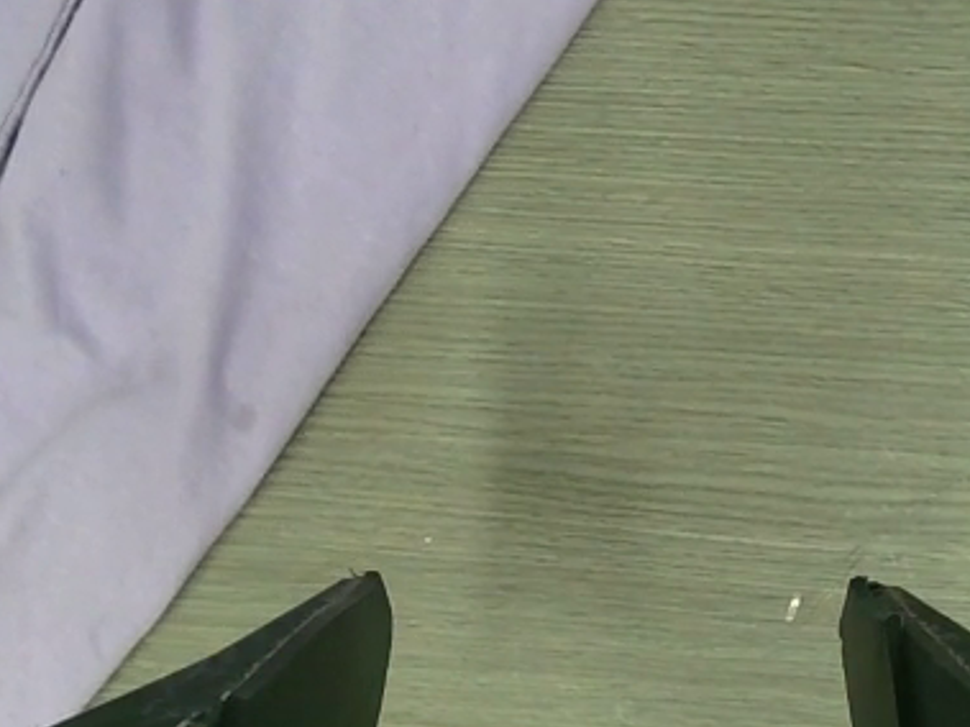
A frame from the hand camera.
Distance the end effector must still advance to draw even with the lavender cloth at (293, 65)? 191 mm
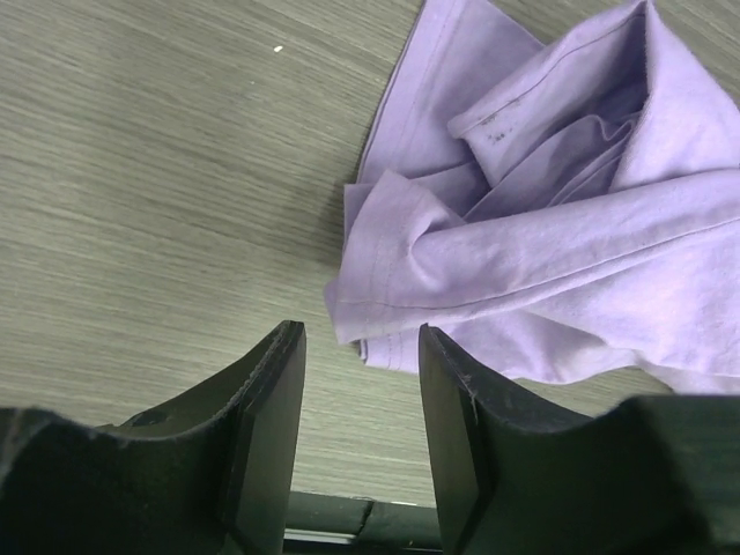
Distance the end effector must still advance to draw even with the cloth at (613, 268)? 43 mm
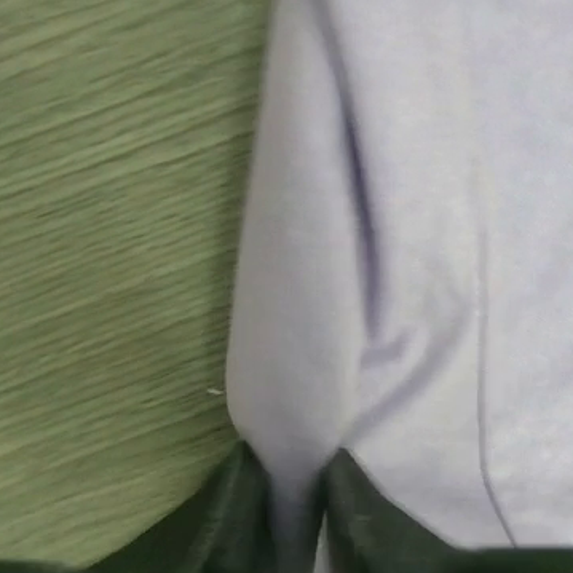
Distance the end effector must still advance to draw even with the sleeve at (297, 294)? 24 mm
